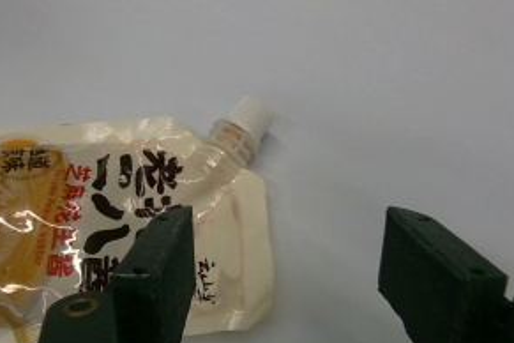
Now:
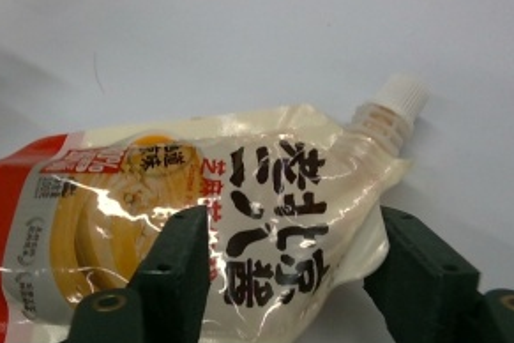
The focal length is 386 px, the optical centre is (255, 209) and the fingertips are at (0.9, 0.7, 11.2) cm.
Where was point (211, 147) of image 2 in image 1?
[77, 153]
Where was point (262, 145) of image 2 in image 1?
[126, 153]
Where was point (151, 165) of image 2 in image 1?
[13, 167]
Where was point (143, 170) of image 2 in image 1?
[5, 172]
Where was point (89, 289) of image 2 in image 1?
out of view
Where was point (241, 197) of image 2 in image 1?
[102, 199]
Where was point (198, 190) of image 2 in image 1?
[61, 193]
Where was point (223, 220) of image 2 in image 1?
[83, 220]
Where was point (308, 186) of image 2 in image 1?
[166, 190]
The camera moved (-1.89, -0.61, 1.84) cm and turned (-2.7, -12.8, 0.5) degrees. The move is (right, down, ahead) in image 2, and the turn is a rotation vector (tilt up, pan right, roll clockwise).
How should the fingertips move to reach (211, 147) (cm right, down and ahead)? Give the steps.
Match in image 1: (77, 153)
Lens distortion: small
Corrected for the turn = (77, 153) rotated by (2.7, 12.8, -0.5) degrees = (172, 140)
Disparity in x = 172 - 211 = -39 px
Pixels from centre = 172 - 255 = -83 px
Depth = (focal length · move right - pixels from centre · move ahead) / disparity = (386 · (-1.89) - (-83) · 1.84) / (-39) = (-729.54 - (-152.72)) / (-39) = -576.82 / (-39) = 14.8 cm
Right of the camera = (x - centre x) · depth / focal length = (211 - 255) · 14.8 / 386 = -1.7 cm
Down from the camera = (y - centre y) · depth / focal length = (147 - 209) · 14.8 / 386 = -2.4 cm
From the fingertips = (right, down, depth) - fingertips = (-1.7, -2.4, 14.8) - (0.9, 0.7, 11.2) = (-2.6, -3.1, 3.6) cm
Between the fingers? no
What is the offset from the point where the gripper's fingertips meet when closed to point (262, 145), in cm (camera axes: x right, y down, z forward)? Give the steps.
Match in image 1: (126, 153)
Lens distortion: small
Corrected for the turn = (126, 153) rotated by (2.7, 12.8, -0.5) degrees = (215, 138)
Disparity in x = 215 - 262 = -47 px
Pixels from centre = 215 - 255 = -40 px
Depth = (focal length · move right - pixels from centre · move ahead) / disparity = (386 · (-1.89) - (-40) · 1.84) / (-47) = (-729.54 - (-73.6)) / (-47) = -655.94 / (-47) = 14.0 cm
Right of the camera = (x - centre x) · depth / focal length = (262 - 255) · 14.0 / 386 = 0.3 cm
Down from the camera = (y - centre y) · depth / focal length = (145 - 209) · 14.0 / 386 = -2.3 cm
From the fingertips = (right, down, depth) - fingertips = (0.3, -2.3, 14.0) - (0.9, 0.7, 11.2) = (-0.6, -3.0, 2.8) cm
Between the fingers? no
